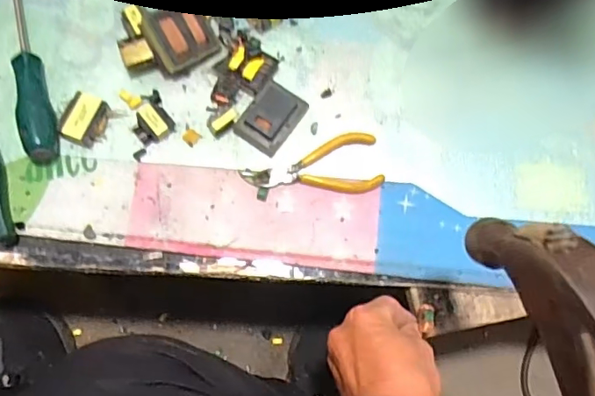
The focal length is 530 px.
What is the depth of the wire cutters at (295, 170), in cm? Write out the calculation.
Endpoints: (238, 172), (376, 142)
Real span ≈ 11.9 cm
Span in pixels = √((376 − 238)² + (172 − 142)²) = 141 px
Depth = focal length × real span / span in pixels = 530 × 11.9 / 141 = 44.7 cm
